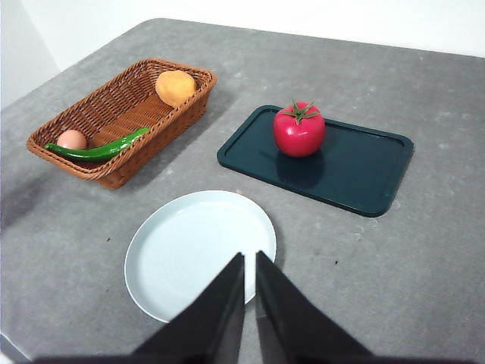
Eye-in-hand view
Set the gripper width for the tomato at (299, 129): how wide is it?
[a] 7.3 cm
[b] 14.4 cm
a

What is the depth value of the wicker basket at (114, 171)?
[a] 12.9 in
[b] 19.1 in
b

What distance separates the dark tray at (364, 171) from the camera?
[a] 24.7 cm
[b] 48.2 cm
b

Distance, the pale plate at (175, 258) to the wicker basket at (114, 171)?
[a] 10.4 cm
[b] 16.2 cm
b

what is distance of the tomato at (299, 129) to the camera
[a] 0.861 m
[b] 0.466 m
b

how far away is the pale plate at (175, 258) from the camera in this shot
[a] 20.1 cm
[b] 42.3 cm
b

